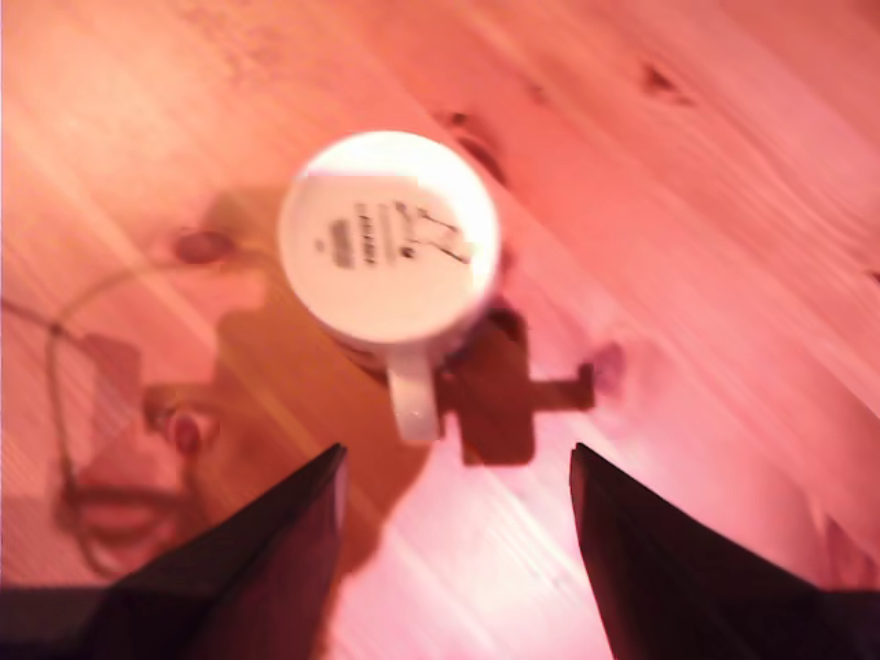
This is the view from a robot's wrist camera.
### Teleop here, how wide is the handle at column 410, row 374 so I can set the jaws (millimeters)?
15mm

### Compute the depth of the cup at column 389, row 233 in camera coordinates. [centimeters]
20.3cm

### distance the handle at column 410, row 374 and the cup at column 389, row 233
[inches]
2.0in

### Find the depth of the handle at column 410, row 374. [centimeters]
21.7cm

